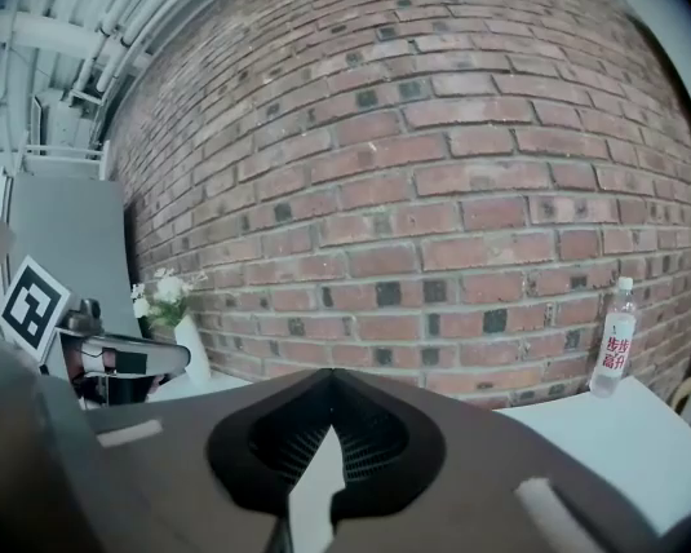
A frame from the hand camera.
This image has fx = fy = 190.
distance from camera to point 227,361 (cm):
48.7
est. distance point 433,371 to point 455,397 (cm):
7.8
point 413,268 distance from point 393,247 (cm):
4.7
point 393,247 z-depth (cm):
31.4
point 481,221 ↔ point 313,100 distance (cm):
38.1
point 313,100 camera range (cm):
30.7
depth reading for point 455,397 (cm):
31.6
